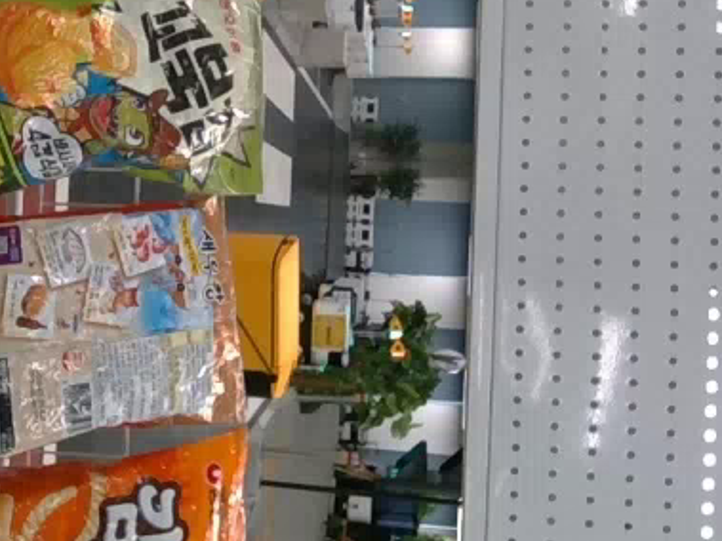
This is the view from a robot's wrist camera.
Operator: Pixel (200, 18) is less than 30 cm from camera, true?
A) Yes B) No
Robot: B
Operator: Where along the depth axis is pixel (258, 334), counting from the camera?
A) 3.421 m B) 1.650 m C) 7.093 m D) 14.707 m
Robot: A
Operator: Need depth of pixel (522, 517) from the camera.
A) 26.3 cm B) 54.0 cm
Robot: B
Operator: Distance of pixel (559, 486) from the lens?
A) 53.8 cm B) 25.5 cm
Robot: A
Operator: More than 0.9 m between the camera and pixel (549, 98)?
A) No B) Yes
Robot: A
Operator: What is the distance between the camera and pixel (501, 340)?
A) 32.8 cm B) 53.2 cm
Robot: B
